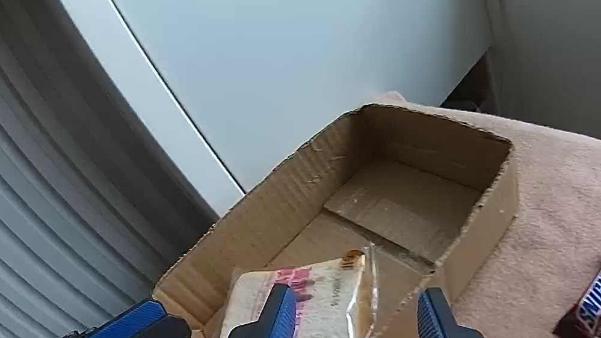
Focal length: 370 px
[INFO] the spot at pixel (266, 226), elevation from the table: 1.2 inches.
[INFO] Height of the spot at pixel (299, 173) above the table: 1.7 inches.
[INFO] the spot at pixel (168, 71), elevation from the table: 6.7 inches.
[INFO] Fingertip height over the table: 4.6 inches.
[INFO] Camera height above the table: 8.9 inches.
